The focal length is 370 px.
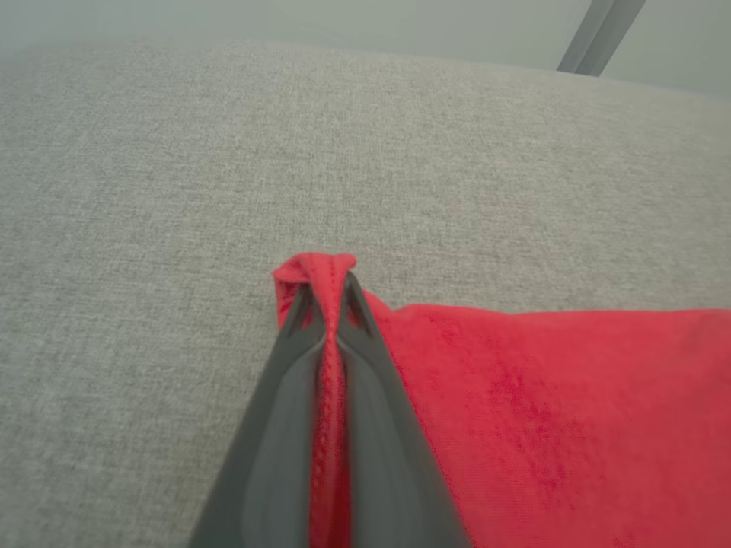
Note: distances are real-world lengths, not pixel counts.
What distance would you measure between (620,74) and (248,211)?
669mm

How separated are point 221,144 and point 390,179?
3.15 inches

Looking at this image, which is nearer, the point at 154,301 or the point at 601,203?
the point at 154,301

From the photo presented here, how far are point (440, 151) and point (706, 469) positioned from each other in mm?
146

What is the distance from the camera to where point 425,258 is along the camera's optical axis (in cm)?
14.1

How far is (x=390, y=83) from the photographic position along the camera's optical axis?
8.59 inches

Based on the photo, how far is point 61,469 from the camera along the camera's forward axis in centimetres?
8.6

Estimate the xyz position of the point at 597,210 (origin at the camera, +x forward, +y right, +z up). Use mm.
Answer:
(169, 99, 28)

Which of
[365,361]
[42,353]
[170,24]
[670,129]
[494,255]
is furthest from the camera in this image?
[170,24]

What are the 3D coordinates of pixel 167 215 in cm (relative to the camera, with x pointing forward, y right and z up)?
(13.6, -7.7, 2.3)

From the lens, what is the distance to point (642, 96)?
255mm

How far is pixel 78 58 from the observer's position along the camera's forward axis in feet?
0.676

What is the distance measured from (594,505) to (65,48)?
358 mm

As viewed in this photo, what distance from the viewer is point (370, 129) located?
184 millimetres

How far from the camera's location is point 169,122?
171 millimetres

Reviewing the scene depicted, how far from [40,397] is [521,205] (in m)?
0.185

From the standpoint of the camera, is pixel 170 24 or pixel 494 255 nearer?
pixel 494 255

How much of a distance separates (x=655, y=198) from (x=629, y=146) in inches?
1.67

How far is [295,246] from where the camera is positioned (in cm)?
13.6

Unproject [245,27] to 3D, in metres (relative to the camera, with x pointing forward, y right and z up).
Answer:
(0.484, -0.166, 0.348)

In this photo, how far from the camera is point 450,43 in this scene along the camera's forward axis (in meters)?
0.521

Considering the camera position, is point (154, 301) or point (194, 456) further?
point (154, 301)

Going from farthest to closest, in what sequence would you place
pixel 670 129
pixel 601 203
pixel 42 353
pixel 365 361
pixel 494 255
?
pixel 670 129, pixel 601 203, pixel 494 255, pixel 42 353, pixel 365 361
